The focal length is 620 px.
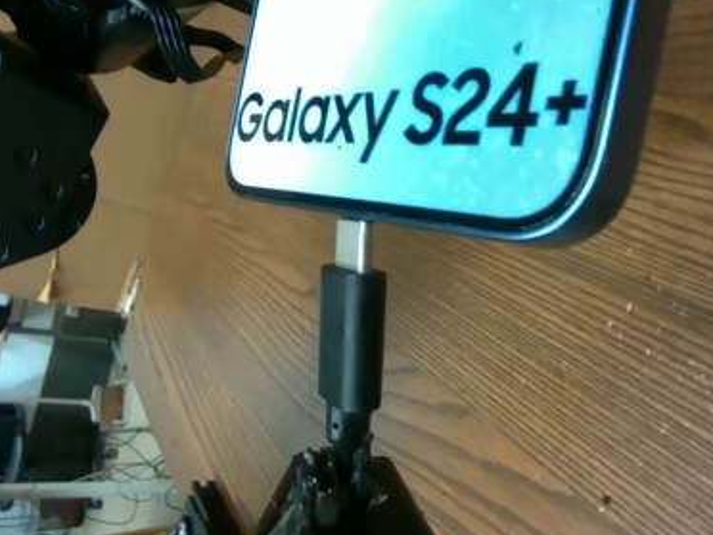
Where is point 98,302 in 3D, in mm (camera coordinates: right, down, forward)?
(-379, 50, 915)

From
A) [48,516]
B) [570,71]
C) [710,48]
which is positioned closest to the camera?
[570,71]

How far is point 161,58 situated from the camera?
0.219 meters

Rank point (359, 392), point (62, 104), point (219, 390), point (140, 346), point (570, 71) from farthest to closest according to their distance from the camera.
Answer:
point (140, 346)
point (219, 390)
point (62, 104)
point (359, 392)
point (570, 71)

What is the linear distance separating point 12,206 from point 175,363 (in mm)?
521

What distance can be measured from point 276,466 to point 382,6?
0.429 metres

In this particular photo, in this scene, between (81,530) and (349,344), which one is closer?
(349,344)

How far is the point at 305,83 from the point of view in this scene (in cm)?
9.5

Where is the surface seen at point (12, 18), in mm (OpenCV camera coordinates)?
(-121, -88, 217)

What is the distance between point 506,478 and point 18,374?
16.631 ft

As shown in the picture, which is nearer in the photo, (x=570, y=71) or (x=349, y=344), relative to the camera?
(x=570, y=71)

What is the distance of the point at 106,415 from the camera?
4149 mm

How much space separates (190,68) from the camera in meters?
0.216

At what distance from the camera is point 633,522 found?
234mm

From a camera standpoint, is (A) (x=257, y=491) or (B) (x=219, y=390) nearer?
(A) (x=257, y=491)

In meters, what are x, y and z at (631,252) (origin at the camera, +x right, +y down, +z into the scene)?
(0.113, -0.006, 0.254)

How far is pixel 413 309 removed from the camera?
365 mm

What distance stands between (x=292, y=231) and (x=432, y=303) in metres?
0.197

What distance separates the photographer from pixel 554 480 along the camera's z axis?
26.5cm

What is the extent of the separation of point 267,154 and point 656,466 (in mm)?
203

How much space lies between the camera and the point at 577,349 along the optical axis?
0.267 m

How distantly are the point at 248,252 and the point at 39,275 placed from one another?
441 millimetres

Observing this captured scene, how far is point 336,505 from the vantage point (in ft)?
0.247
